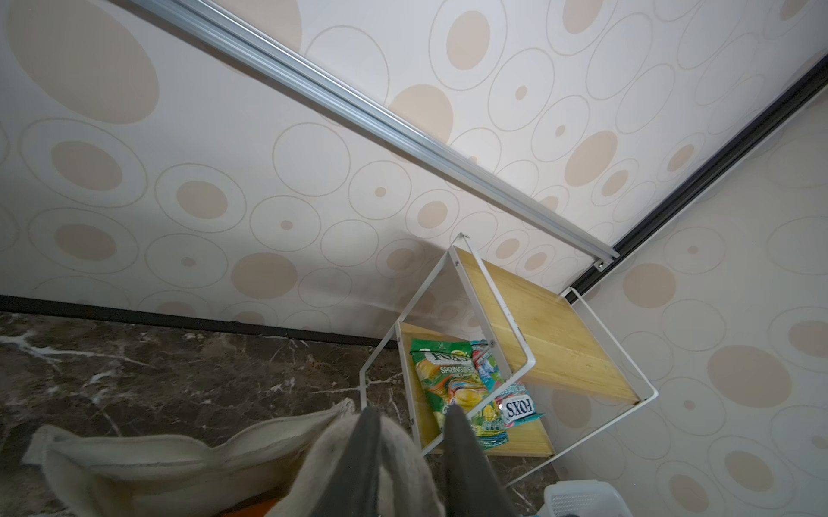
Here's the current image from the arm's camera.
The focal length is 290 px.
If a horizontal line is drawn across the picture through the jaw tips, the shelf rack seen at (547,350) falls above it.
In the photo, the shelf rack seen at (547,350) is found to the right of the gripper.
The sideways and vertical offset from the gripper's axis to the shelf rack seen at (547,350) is 7.1 inches to the right and 7.0 inches down.
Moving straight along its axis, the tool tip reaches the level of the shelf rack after 8.6 inches.
